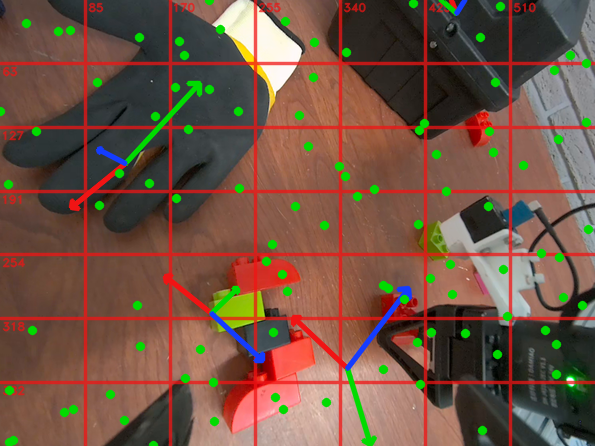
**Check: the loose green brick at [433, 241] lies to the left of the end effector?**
nope

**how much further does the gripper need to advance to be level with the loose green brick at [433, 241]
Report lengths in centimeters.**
21.7 cm

